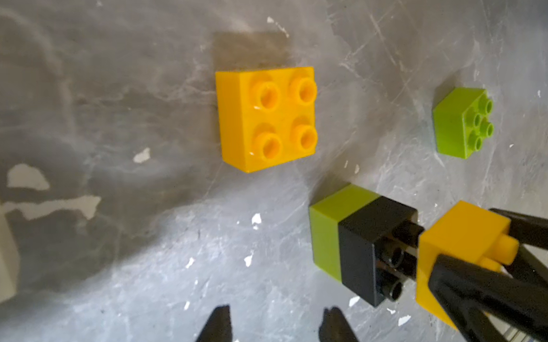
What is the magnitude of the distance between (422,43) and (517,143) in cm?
19.9

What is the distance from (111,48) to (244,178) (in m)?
0.064

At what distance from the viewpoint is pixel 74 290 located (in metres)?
0.102

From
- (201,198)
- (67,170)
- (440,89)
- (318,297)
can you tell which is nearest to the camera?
(67,170)

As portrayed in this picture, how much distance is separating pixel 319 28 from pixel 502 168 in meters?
0.257

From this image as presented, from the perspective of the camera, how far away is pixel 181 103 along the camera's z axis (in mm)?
108

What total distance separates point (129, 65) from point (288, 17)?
0.064m

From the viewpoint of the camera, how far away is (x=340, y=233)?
0.466 ft

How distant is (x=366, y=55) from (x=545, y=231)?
10.3 centimetres

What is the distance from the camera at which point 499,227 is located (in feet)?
0.414

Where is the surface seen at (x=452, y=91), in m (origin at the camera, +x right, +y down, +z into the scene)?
(0.120, -0.051, 0.213)

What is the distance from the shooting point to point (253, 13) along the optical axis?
0.115 m

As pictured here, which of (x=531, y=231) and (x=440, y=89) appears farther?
(x=440, y=89)

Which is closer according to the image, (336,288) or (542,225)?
(542,225)

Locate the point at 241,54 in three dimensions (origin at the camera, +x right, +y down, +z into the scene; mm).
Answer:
(-12, -41, 117)

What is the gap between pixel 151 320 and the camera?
121mm

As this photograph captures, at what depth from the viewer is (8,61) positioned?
7.9cm

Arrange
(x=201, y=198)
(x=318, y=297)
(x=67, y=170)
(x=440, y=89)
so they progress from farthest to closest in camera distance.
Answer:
(x=440, y=89), (x=318, y=297), (x=201, y=198), (x=67, y=170)

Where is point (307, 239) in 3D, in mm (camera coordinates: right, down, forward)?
(16, 31, 161)

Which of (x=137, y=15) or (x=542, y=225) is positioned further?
(x=542, y=225)

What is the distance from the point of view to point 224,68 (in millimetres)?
114

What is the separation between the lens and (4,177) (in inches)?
3.34

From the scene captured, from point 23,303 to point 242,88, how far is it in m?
0.087
